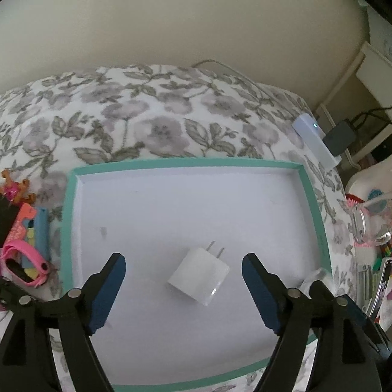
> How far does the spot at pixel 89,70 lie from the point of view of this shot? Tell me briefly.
Roughly 27.8 centimeters from the viewpoint.
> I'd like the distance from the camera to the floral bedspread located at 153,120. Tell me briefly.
The camera is 23.9 centimeters from the floral bedspread located at 153,120.
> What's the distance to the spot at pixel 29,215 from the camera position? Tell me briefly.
14.1 centimeters or so.
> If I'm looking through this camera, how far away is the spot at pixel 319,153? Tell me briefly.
28.0 centimeters, roughly.
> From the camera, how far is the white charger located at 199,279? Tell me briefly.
About 14.5 centimeters from the camera.
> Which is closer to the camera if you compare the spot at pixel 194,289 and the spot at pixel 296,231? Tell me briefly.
That would be the spot at pixel 194,289.
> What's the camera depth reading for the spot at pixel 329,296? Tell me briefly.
I'd estimate 11.7 centimeters.
